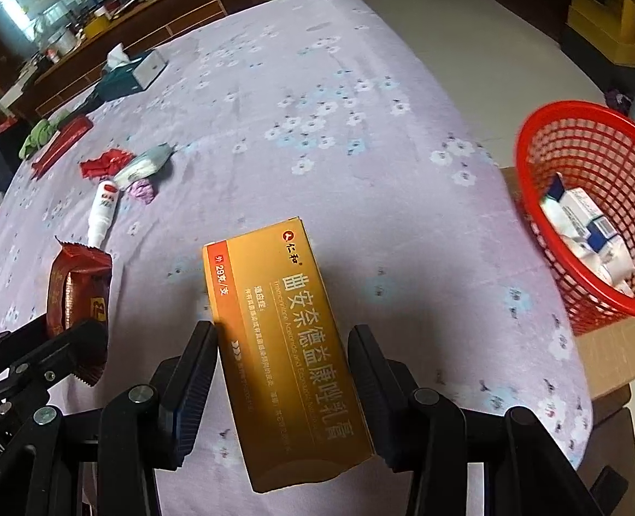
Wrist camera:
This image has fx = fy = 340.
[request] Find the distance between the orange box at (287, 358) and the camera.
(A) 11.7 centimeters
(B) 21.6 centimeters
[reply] (A)
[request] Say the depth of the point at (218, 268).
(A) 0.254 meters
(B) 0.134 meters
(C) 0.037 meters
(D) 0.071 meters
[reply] (B)
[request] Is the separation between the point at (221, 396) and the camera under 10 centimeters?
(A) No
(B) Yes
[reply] (A)
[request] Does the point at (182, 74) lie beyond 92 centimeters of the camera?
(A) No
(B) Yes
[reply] (A)
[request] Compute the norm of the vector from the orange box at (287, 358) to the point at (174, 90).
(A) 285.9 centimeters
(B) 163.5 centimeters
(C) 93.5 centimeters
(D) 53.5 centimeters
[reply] (D)
